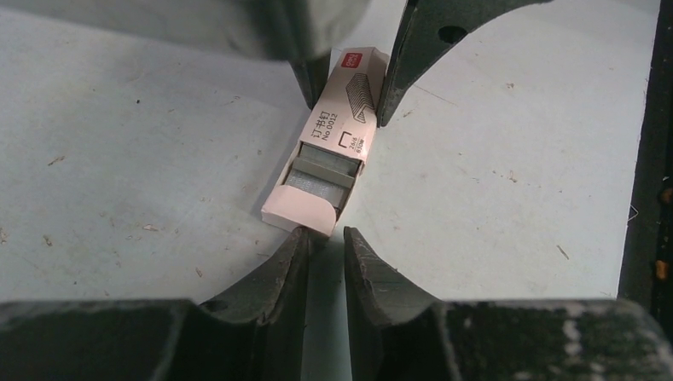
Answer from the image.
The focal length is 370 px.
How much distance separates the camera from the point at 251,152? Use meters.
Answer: The point at 251,152 sits about 0.169 meters away.
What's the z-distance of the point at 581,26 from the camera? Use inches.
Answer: I'd say 8.9 inches.
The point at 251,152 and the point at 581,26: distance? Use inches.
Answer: Best guess: 8.5 inches.
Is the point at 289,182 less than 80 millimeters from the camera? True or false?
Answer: False.
